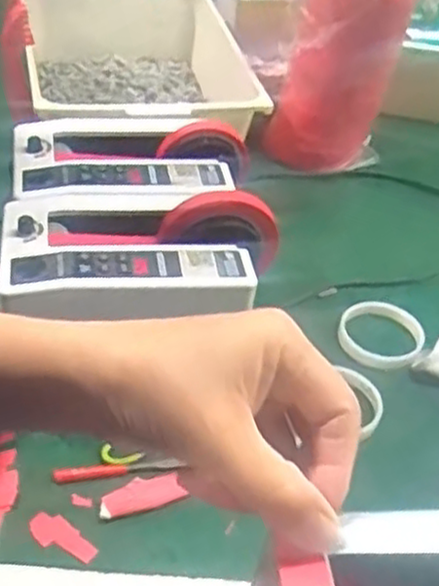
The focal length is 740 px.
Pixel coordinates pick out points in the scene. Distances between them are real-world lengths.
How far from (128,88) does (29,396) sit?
87.4 cm

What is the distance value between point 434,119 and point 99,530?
846 millimetres

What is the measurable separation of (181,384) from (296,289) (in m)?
0.619

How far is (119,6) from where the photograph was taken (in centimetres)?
113.3

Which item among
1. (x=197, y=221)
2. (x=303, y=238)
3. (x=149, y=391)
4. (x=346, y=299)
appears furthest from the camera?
(x=303, y=238)

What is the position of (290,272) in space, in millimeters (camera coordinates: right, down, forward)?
(81, -24, 873)

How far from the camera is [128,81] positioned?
3.573ft

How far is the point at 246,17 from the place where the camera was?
1.138 metres

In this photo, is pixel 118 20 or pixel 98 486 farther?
pixel 118 20

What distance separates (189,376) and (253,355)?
2.3cm

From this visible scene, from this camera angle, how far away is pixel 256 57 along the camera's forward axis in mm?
1132

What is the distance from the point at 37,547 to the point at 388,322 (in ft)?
1.382

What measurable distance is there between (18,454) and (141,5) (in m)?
0.787

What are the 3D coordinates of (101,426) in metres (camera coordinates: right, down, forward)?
(-0.042, 0.047, 0.259)

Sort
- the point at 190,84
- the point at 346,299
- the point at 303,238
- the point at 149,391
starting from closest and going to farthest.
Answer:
the point at 149,391, the point at 346,299, the point at 303,238, the point at 190,84

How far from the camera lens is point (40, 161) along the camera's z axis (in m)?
0.716

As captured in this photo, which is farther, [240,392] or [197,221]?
[197,221]

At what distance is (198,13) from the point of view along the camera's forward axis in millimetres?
1120

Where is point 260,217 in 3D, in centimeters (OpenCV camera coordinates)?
(3.5, -6.6, 66.8)

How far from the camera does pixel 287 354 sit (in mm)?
252

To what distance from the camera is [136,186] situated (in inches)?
27.70

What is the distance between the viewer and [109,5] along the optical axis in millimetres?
1123

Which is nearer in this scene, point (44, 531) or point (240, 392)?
point (240, 392)
